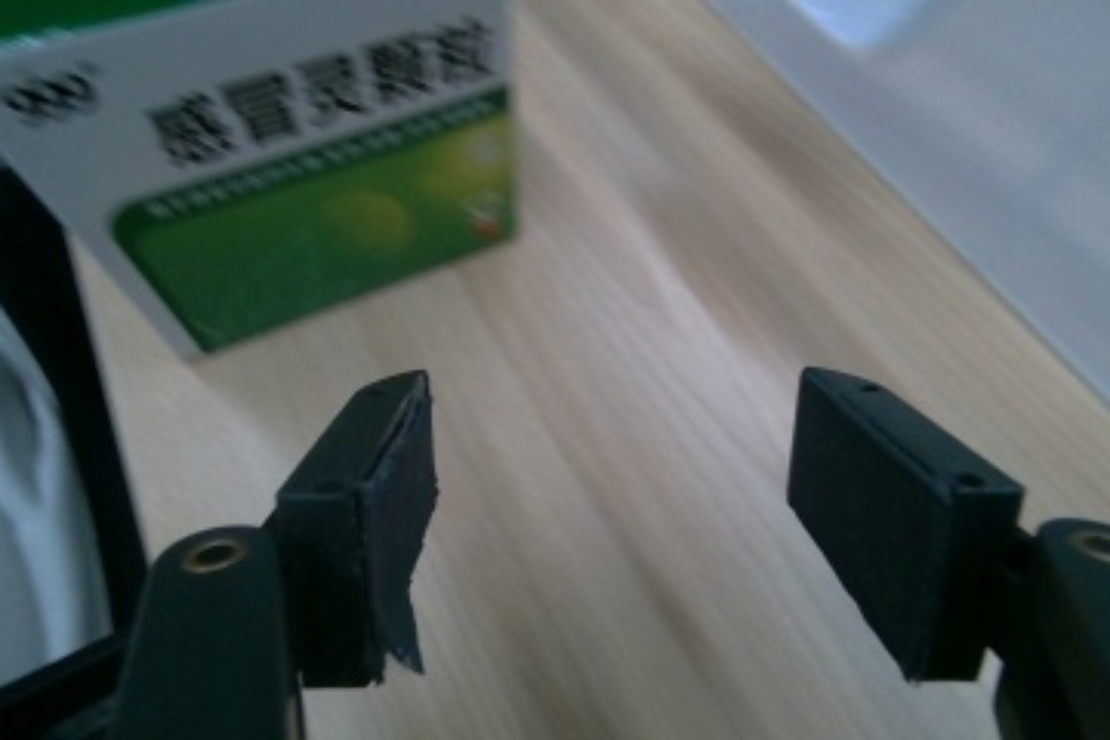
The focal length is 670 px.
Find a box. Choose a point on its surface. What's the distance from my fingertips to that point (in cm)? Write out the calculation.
Where the fingertips would meet: at (609, 421), depth ≈ 11.2 cm
Box: at (260, 143), depth ≈ 12.5 cm
Forward = object depth − fingertip depth = 12.5 − 11.2 = 1.3 cm
Right of the fingertips ≈ -6.4 cm
Down from the fingertips ≈ -5.1 cm
Distance = √(forward² + right² + down²) = √(1.3² + (-6.4)² + (-5.1)²) = 8.3 cm
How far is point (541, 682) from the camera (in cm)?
12.2
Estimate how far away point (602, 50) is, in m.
0.22
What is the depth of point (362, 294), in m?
0.17
